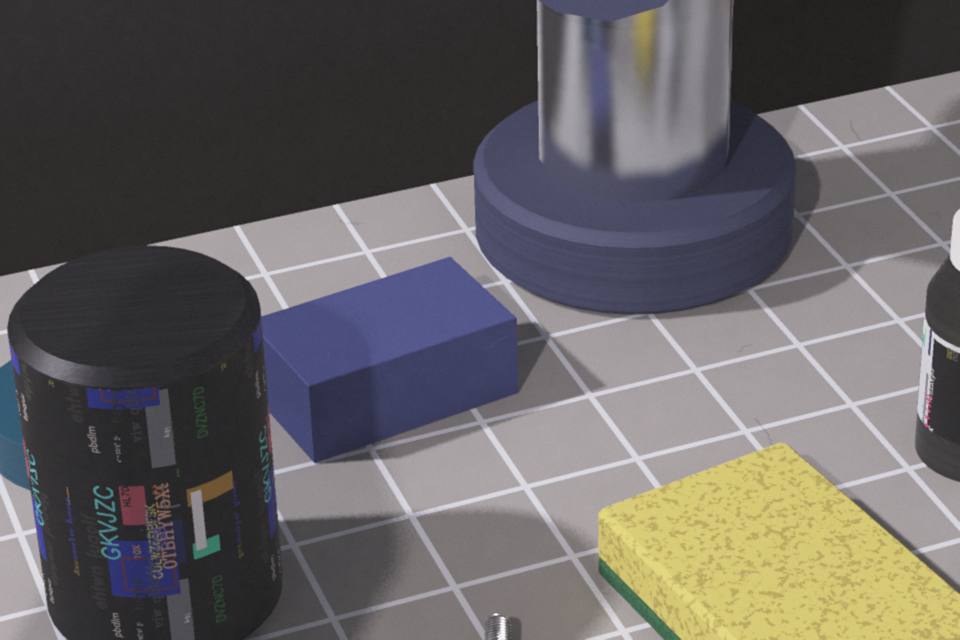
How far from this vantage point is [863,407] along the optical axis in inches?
36.21

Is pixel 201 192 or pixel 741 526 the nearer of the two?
pixel 741 526

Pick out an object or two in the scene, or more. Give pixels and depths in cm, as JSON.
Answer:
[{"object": "block", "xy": [387, 358], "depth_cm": 89.5}]

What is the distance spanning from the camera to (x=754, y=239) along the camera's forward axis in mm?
969

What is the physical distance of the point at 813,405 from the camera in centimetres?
92.1

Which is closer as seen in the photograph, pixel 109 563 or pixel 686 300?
pixel 109 563

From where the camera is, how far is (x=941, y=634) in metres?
0.778

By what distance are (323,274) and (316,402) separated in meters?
0.122

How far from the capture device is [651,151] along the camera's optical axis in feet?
3.149

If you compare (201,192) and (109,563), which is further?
(201,192)

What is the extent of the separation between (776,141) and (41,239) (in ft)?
1.049

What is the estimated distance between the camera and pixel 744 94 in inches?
47.94

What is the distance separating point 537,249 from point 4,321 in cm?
19.7

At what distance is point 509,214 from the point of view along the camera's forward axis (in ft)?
3.189

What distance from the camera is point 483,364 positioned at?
917 mm

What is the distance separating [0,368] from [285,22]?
0.831 feet

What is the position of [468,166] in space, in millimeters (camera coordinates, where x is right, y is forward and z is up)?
(-5, 1183, 68)

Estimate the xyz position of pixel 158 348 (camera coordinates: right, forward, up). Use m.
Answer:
(-0.092, 0.762, -0.008)
